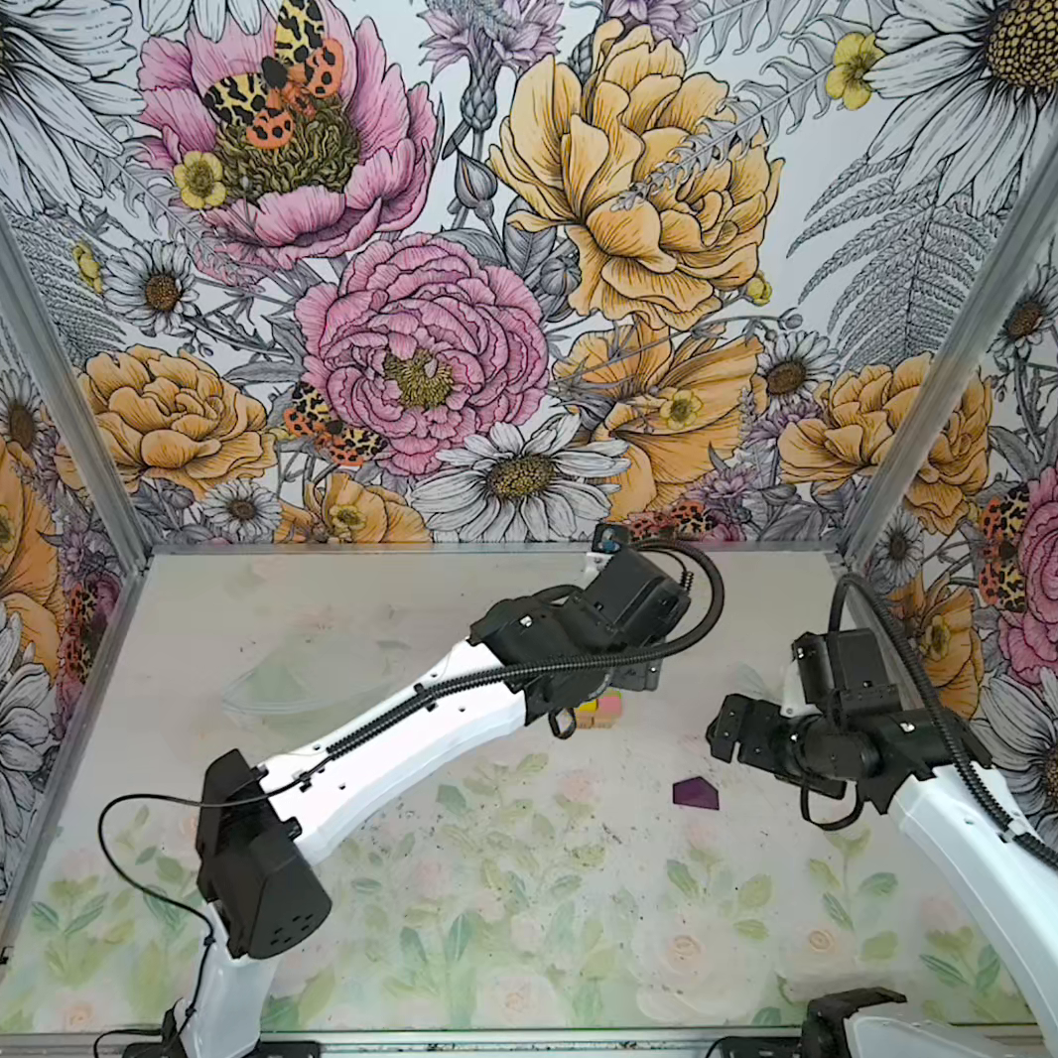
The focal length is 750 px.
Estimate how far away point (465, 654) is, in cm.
53.4
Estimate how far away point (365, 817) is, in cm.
50.6
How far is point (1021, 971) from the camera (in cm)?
45.5
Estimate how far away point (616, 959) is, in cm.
83.0
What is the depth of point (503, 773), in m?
0.978
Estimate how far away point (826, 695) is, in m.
0.634
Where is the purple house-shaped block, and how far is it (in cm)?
(691, 791), 96.2 cm
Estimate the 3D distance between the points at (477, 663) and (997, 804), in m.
0.353
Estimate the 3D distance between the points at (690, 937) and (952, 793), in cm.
42.0
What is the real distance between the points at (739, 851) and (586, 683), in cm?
50.2
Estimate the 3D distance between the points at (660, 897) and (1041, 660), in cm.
52.6
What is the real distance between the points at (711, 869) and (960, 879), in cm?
42.1
